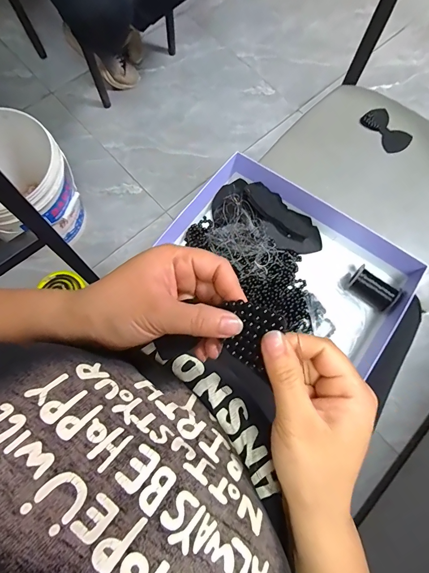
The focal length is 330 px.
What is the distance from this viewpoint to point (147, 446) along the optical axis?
0.637 feet

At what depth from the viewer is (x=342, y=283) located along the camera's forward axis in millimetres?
469

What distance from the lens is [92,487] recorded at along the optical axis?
17.4 centimetres

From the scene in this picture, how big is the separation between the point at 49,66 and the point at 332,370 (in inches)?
56.60

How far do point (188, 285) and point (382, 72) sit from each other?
149.5 centimetres

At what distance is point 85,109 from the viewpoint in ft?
3.766

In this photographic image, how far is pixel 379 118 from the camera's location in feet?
2.083

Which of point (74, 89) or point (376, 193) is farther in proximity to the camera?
point (74, 89)

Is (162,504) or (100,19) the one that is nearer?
(162,504)

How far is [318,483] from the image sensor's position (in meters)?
0.192

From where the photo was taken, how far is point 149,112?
1151 millimetres

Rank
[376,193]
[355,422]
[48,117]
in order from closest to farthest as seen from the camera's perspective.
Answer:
1. [355,422]
2. [376,193]
3. [48,117]

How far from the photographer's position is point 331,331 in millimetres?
442

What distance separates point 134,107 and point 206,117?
25.4 cm

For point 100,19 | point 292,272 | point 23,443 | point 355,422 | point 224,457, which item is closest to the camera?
point 23,443

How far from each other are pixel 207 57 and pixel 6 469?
1.387 m

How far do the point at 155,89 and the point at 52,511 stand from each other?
128.8 cm

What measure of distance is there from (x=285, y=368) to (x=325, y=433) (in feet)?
0.141

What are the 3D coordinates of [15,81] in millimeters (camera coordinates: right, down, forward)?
(-699, -720, 1178)

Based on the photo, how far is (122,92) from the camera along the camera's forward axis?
116.4 cm

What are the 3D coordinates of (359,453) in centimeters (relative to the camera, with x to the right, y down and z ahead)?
(8.7, 10.0, 20.1)

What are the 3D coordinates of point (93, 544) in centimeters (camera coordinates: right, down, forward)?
(-5.7, 12.1, 15.7)

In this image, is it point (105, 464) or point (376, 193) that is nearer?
point (105, 464)
